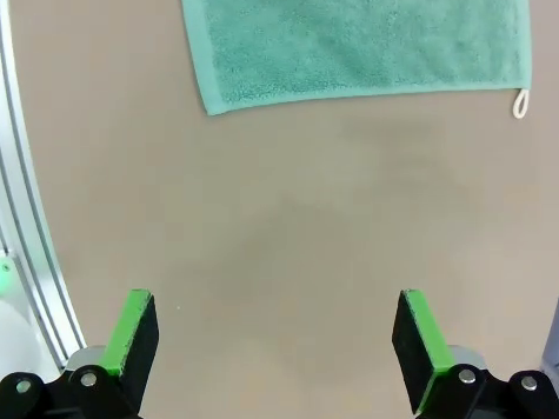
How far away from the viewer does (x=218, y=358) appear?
425 mm

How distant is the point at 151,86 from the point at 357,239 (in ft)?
0.77

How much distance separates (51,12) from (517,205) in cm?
50.7

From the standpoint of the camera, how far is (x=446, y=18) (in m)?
0.35

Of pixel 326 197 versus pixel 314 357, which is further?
pixel 314 357

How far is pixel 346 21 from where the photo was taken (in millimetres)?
336

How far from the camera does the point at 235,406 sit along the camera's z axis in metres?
0.45

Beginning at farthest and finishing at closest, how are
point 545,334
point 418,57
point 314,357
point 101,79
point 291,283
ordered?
1. point 545,334
2. point 314,357
3. point 291,283
4. point 418,57
5. point 101,79

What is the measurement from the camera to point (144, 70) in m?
0.32

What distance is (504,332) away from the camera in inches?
19.75

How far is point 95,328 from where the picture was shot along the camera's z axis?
389mm

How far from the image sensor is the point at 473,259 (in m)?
0.45

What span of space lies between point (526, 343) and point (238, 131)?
1.642ft

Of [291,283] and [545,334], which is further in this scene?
[545,334]

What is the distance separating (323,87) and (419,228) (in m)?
0.17

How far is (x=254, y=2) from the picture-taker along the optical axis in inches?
12.53

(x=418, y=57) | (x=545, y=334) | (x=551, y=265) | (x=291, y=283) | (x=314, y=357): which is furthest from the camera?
(x=545, y=334)

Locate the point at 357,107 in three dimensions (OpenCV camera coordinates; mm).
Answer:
(69, -89, 365)

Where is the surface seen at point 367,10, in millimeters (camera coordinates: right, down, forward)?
(78, -171, 336)

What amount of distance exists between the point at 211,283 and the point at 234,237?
5.1 centimetres

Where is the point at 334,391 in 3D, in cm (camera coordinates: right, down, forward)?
(6.6, 21.4, 47.1)

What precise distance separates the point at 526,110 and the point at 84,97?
437 millimetres

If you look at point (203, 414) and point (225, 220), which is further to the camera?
point (203, 414)
